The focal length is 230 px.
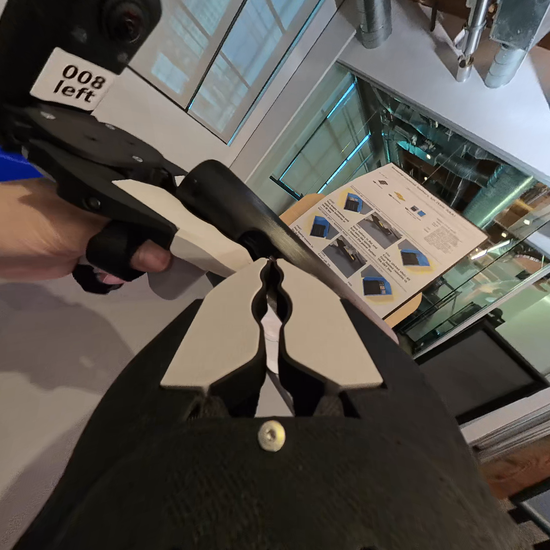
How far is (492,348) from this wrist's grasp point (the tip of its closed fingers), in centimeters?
89.0

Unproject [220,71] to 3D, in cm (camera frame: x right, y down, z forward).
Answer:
(-61.6, -229.5, 260.6)

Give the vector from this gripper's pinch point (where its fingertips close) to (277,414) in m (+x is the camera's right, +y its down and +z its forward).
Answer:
(0.006, 0.270, 0.290)

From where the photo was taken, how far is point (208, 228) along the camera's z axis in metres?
0.134

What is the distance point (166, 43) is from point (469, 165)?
419.4cm

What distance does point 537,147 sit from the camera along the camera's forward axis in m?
1.959

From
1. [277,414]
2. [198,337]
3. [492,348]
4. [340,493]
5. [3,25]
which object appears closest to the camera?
[340,493]

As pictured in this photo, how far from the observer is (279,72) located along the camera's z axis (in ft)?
9.486

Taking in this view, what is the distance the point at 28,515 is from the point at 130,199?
0.902ft

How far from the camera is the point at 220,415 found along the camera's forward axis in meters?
0.057

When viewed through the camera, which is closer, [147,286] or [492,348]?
[147,286]

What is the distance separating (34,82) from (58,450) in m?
0.299

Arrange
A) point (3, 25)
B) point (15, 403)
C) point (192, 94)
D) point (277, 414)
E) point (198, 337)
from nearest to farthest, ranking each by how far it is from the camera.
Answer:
1. point (198, 337)
2. point (3, 25)
3. point (15, 403)
4. point (277, 414)
5. point (192, 94)

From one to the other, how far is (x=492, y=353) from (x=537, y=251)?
361.0 cm

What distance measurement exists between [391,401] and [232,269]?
9.8cm

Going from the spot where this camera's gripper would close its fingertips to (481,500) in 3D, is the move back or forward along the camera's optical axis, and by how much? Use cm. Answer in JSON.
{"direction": "back", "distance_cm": 10.1}

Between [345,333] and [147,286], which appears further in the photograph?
[147,286]

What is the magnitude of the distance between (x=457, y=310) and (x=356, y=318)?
4.950m

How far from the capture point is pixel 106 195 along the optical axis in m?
0.105

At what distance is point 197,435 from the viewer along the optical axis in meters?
0.050

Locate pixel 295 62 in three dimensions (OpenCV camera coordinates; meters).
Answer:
(0.259, -2.690, 2.914)

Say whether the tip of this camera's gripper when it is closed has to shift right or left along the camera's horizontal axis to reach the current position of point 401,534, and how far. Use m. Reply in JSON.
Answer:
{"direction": "right", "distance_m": 0.022}

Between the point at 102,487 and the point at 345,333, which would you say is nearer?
the point at 102,487

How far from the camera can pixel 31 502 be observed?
19.2cm

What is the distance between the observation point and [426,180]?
191.96 inches

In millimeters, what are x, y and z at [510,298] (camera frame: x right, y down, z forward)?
(3214, 322, 3144)

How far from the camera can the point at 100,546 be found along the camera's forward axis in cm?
3.7
